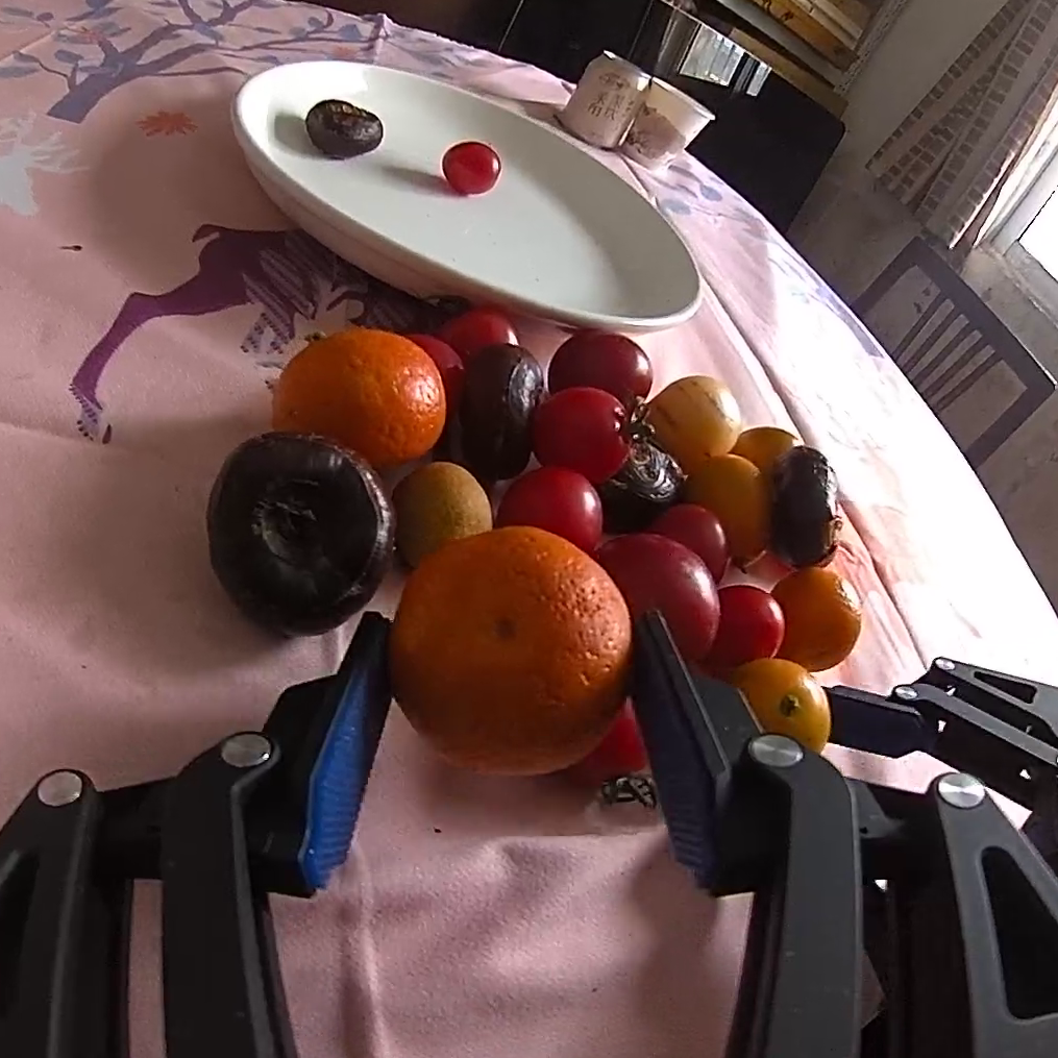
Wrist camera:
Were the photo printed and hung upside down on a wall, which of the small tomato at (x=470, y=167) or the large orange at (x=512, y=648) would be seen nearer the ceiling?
the large orange
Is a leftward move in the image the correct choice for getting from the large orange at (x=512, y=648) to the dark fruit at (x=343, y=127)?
yes
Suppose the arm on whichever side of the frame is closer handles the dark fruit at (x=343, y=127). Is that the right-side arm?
no
